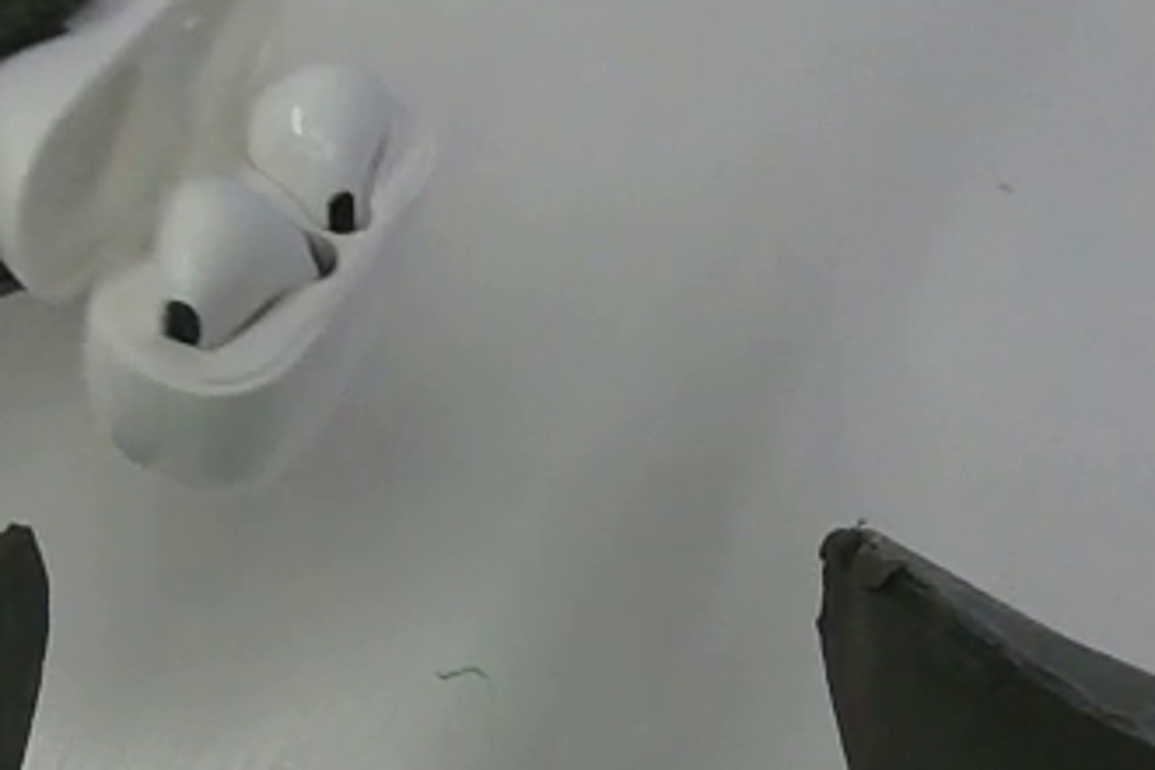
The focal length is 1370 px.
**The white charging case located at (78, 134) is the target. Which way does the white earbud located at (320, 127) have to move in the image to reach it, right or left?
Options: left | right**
left

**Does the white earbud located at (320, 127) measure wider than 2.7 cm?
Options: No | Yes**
No

